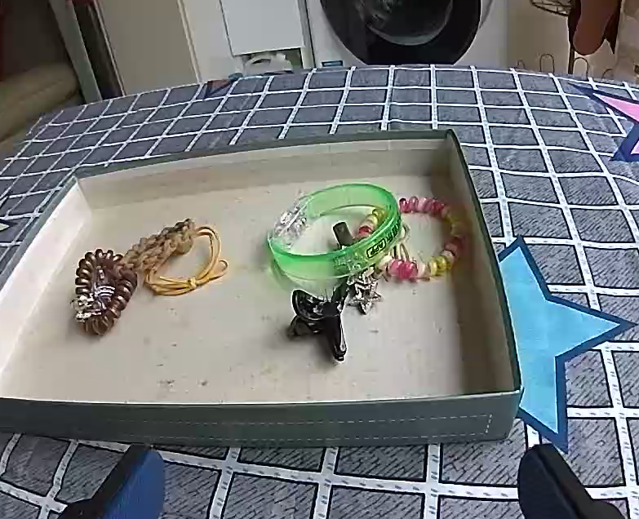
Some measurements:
Tell me if pixel [600, 2] is nearer to the camera than 60 centimeters. -> no
Is pixel [232, 423] set back farther from the camera than pixel [77, 102]? -> no
Please tell me the depth of pixel [151, 161] as seen from the camera. -> 35.9 centimeters
How far off is pixel [101, 202] from whoever took this picture? -> 37.4 centimeters
At what distance from the camera does pixel [431, 23] appear? -> 120.5 centimeters
How far from the camera would you say pixel [405, 507] is? -> 17.5 centimeters
